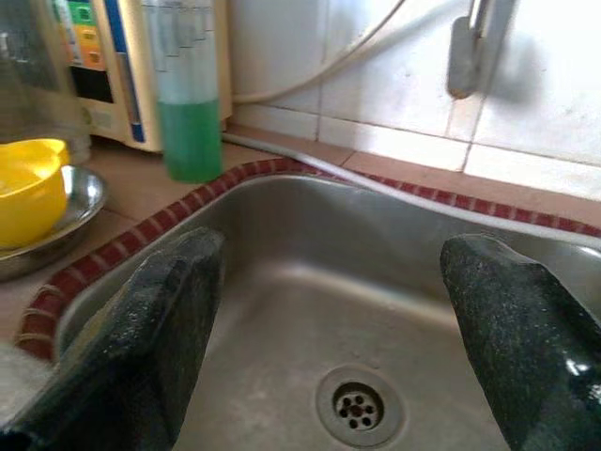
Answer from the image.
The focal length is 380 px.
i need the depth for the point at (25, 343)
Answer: 213 millimetres
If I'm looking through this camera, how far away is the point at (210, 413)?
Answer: 351 millimetres
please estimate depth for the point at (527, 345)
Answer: 65 millimetres
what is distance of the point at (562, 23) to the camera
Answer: 352 millimetres
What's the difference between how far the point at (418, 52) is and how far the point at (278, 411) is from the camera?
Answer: 55 millimetres
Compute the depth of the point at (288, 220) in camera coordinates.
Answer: 460 millimetres
